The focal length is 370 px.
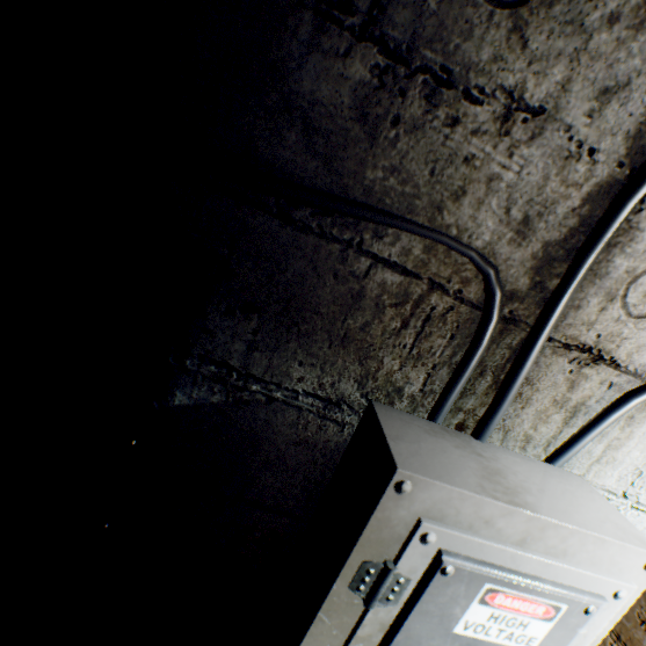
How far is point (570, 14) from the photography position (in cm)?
54

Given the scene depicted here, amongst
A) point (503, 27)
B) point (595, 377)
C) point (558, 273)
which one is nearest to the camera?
point (503, 27)

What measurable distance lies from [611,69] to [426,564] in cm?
85

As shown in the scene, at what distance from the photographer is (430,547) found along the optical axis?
608 mm

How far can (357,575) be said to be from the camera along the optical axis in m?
0.63

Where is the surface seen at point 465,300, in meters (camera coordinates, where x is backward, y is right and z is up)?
(-0.79, 0.31, 0.05)

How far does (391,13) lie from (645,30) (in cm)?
36

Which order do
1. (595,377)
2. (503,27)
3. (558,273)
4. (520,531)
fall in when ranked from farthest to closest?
1. (595,377)
2. (558,273)
3. (520,531)
4. (503,27)

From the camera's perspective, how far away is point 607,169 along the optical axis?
0.66 meters

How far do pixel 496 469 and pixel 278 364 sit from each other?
0.50 meters

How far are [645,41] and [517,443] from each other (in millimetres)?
801

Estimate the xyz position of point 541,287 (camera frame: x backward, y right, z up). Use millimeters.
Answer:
(-771, 458, 74)

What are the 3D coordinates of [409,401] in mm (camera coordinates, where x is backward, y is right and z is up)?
(-863, 206, -188)

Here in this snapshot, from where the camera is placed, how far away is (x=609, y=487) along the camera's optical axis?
0.96 meters

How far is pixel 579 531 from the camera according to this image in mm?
632

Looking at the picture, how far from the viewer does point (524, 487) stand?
0.70 meters

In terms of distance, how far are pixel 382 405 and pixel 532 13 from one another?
0.70 m

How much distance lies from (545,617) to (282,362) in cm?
70

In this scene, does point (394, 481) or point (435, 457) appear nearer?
point (394, 481)

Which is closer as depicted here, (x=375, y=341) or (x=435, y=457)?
(x=435, y=457)

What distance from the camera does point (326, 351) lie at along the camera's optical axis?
819 mm

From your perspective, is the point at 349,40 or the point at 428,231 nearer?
the point at 349,40

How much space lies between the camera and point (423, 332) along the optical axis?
0.81m
